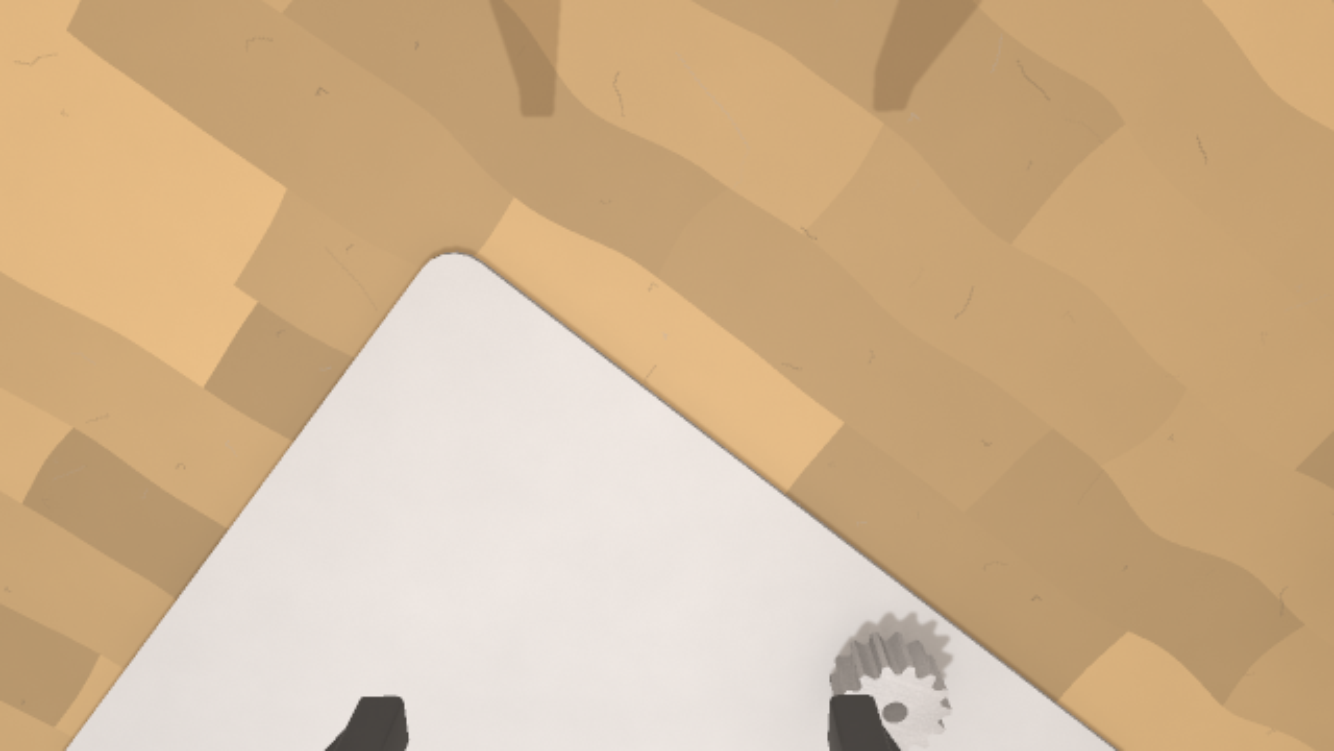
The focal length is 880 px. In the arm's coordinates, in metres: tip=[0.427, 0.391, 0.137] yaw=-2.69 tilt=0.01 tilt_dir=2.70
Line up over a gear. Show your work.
Gear: pixel (897, 687)
Where the gripper would land: (644, 413)
Gap right in the image ≈ 0.070 m
Gap up in the image ≈ -0.077 m
Image right, in the arm's axes = (cos(yaw), sin(yaw)) = (cos(-2.69), sin(-2.69)) = (-0.900, -0.436)
Image up, in the arm's axes = (-sin(yaw), cos(yaw)) = (0.436, -0.900)
Move = gap right · image right + gap up · image up = 0.070 · (-0.900, -0.436) + (-0.077) · (0.436, -0.900) = (-0.097, 0.039) m
New position = tip + move = (0.427, 0.391) + (-0.097, 0.039) = (0.330, 0.430) m
Distance to move = √((-0.097)² + 0.039²) = 0.105 m
Lined up to begin with (within 0.02 m)? 0.105 ≥ 0.02, so no
